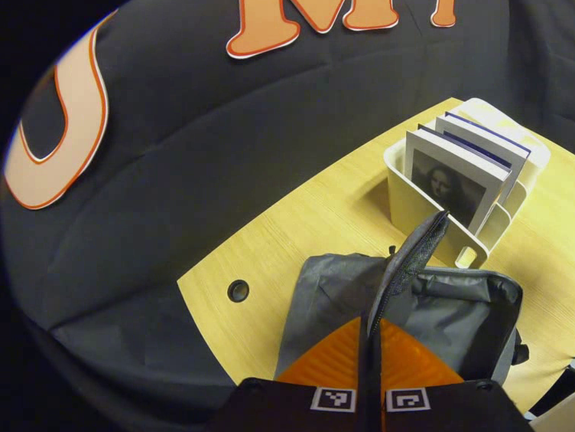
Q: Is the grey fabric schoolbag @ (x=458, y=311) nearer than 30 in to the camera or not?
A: yep
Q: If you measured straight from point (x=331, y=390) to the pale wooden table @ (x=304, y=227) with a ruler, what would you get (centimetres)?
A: 48.8 cm
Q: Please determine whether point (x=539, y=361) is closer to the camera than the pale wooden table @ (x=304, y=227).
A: yep
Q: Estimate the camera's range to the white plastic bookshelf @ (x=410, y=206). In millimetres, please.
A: 367 mm
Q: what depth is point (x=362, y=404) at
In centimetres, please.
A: 5.7 cm
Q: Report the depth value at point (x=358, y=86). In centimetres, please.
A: 45.5 cm
